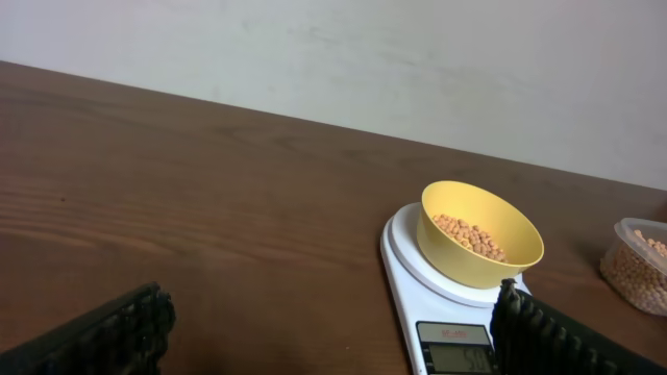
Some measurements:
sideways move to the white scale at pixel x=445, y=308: 9.6 centimetres to the right.
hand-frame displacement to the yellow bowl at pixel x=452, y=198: 12.7 centimetres to the right, 10.0 centimetres down, 25.6 centimetres forward.
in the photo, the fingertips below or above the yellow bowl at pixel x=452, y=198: Below.
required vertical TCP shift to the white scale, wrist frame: 15.2 centimetres down.
